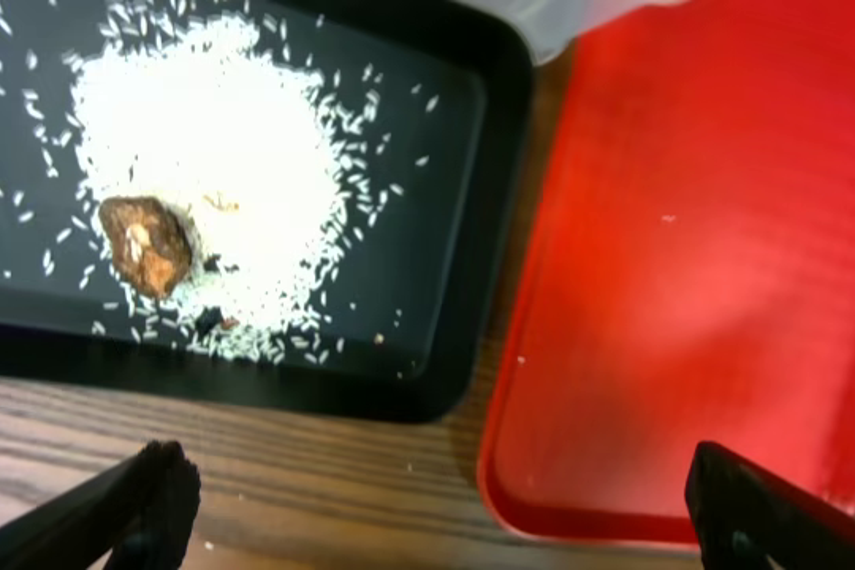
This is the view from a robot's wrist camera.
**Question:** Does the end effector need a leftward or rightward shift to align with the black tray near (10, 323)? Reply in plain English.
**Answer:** To bring the tool in line with the black tray near (10, 323), nudge it left.

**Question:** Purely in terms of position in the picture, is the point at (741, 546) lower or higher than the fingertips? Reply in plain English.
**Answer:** The point at (741, 546) is lower in the picture.

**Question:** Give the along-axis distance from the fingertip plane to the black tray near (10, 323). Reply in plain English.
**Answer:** The axial distance from the jaws to the black tray near (10, 323) is 5 inches.

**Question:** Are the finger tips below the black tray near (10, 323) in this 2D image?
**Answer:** Yes.

